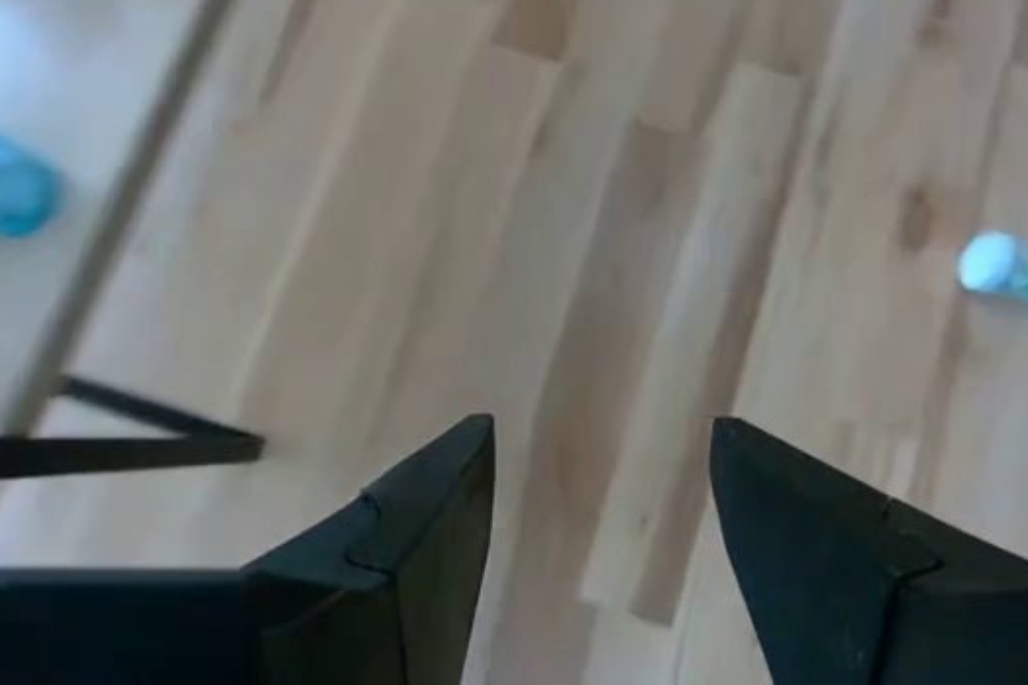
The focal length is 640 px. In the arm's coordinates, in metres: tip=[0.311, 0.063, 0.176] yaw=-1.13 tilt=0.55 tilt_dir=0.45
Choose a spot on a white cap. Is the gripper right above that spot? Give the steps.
White cap: at (987, 262)
Where the gripper would land: (585, 460)
Gap right in the picture ≈ 0.188 m
Gap up in the picture ≈ 0.088 m
Picture right, in the arm's axes = (cos(yaw), sin(yaw)) = (cos(-1.13), sin(-1.13)) = (0.427, -0.904)
Picture up, in the arm's axes = (-sin(yaw), cos(yaw)) = (0.904, 0.427)
Move = gap right * picture right + gap up * picture up = 0.188 * (0.427, -0.904) + 0.088 * (0.904, 0.427) = (0.160, -0.132) m
Goal = tip + move = (0.311, 0.063) + (0.160, -0.132) = (0.471, -0.069) m
Length of the move = sqrt(0.160^2 + (-0.132)^2) = 0.207 m
Lined up (within 0.02 m)? 0.207 >= 0.02, so no
